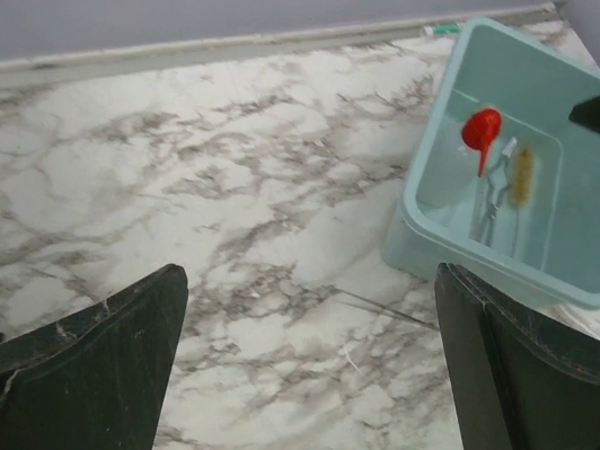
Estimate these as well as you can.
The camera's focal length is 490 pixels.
### The red funnel seen at (481,131) right or left of gripper?
Right.

### Moving forward 0.2 metres, would the gripper's fingertips go farther than the red funnel seen at (481,131)?
No.

